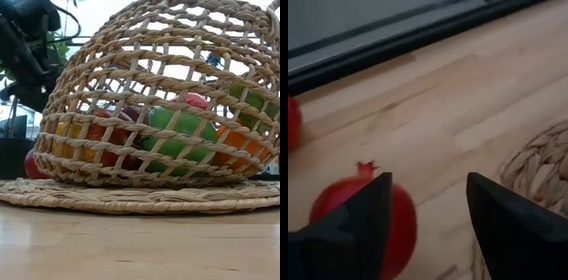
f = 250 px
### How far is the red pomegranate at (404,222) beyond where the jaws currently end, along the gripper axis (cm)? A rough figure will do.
4

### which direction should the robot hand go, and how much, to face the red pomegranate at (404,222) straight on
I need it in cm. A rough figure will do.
left by 1 and down by 5

